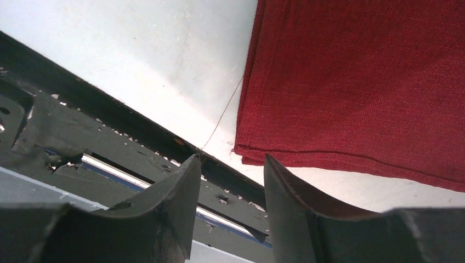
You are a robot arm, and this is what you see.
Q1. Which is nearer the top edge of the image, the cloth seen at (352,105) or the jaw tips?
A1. The cloth seen at (352,105)

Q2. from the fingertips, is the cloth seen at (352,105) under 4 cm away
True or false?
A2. False

